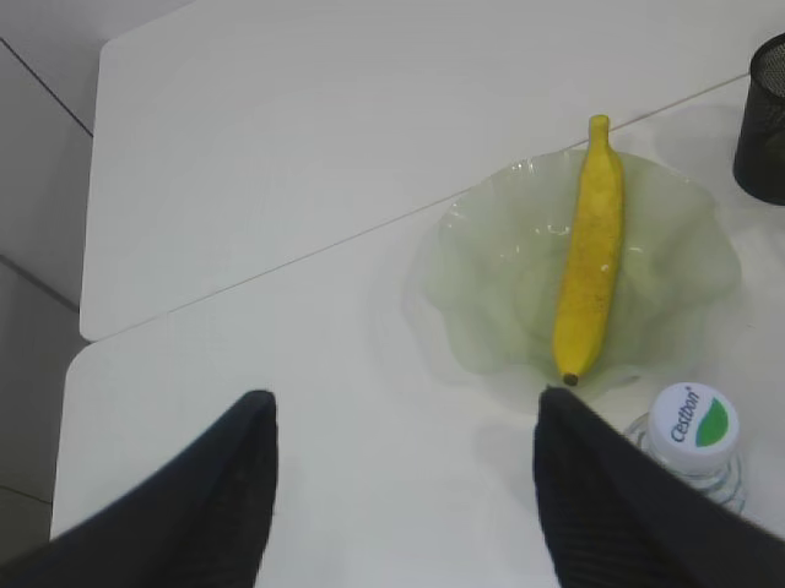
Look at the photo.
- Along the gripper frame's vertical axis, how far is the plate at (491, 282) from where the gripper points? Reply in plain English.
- You'd move 114mm down.
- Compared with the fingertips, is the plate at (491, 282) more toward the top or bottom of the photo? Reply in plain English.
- The plate at (491, 282) is closer to the top edge than the fingertips.
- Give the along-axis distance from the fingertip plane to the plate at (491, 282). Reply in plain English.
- 366mm forward.
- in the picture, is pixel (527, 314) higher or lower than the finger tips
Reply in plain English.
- In the picture, pixel (527, 314) appears higher than the finger tips.
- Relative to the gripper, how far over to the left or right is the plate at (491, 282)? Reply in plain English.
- Close to 77mm to the right.
